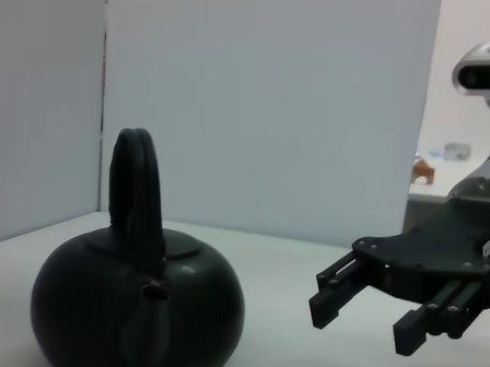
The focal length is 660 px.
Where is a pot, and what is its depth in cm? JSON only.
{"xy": [138, 316], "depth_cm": 33.8}
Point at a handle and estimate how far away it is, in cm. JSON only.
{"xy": [136, 185], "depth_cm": 36.2}
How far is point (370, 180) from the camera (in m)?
0.79
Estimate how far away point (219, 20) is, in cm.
80.3
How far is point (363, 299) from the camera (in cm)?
61.3
